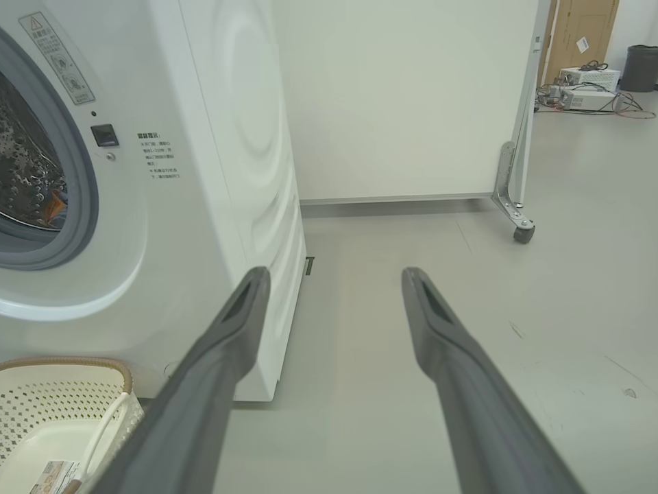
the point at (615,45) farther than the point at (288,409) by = 1722 mm
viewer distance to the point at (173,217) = 332 mm
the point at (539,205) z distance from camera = 1022 mm
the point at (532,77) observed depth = 789 mm
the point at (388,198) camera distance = 992 mm
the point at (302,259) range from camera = 785 mm
